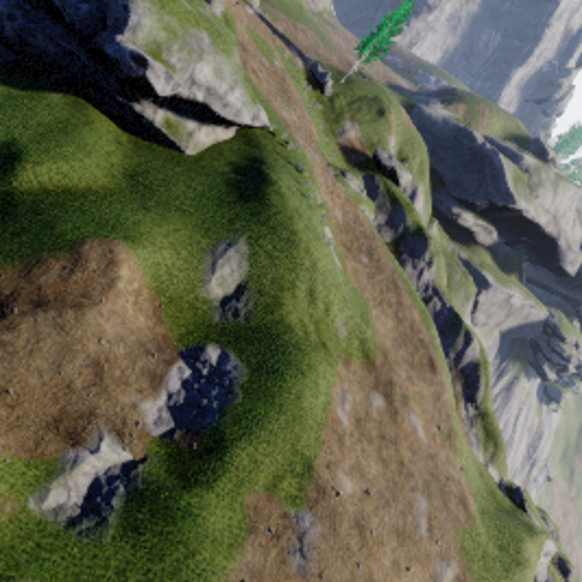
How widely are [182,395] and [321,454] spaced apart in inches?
243

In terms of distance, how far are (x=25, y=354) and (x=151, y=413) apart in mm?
5209

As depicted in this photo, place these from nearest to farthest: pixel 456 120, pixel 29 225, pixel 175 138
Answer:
1. pixel 29 225
2. pixel 175 138
3. pixel 456 120

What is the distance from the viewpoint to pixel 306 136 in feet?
161

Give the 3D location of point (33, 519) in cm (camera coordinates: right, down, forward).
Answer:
(-768, 670, 2120)

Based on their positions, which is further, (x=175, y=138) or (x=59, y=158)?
(x=175, y=138)

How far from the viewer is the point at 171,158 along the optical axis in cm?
3635

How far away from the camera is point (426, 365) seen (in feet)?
137

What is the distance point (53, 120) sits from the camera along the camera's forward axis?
33027 millimetres

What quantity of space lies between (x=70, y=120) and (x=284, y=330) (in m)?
14.8

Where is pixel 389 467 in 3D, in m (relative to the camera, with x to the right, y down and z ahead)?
(4.33, 7.73, 32.46)

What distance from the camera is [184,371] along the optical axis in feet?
95.5

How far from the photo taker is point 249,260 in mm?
34297

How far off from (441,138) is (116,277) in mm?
52816

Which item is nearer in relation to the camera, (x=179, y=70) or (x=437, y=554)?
(x=437, y=554)

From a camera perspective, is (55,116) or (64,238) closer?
(64,238)

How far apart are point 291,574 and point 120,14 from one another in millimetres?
25792

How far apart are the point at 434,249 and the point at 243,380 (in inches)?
1197

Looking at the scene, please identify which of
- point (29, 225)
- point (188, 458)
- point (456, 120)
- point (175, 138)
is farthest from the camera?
point (456, 120)

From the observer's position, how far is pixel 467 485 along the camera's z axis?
122ft

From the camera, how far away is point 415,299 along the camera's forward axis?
46009 millimetres

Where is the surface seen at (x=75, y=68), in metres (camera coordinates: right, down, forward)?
(-11.37, -11.78, 35.21)

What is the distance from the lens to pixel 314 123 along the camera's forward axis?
54.1 metres
